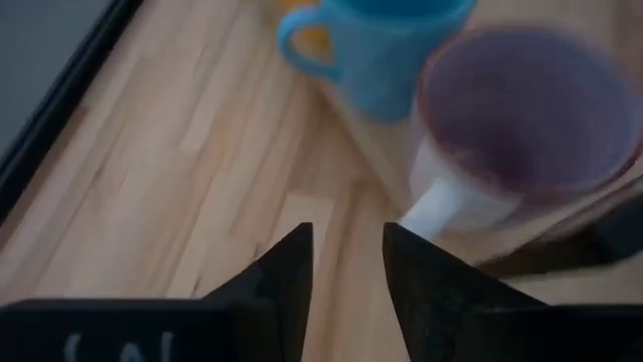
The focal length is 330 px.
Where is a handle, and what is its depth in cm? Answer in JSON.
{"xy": [429, 215], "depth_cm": 14.1}
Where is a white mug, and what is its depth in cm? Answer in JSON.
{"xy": [527, 126], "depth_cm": 18.2}
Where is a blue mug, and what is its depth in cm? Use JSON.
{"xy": [387, 31], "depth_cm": 16.2}
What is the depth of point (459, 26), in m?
0.169
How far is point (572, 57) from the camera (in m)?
0.148
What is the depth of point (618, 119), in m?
0.130
